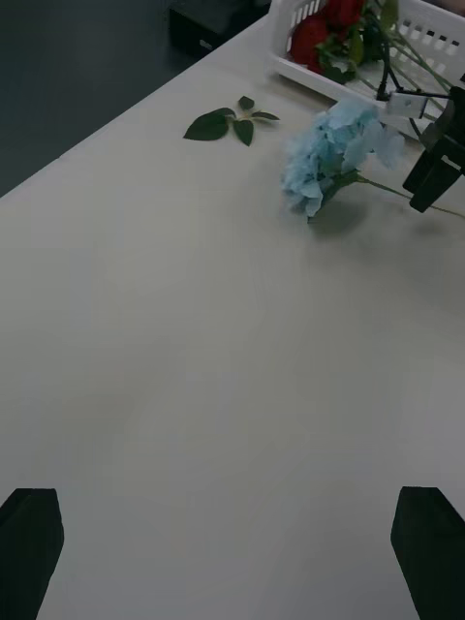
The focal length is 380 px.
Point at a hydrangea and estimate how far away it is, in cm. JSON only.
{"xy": [333, 151], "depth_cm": 47.4}
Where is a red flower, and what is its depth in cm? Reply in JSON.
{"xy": [304, 42], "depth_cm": 68.5}
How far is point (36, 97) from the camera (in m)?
1.848
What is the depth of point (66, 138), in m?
1.741
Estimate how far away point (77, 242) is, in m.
0.434
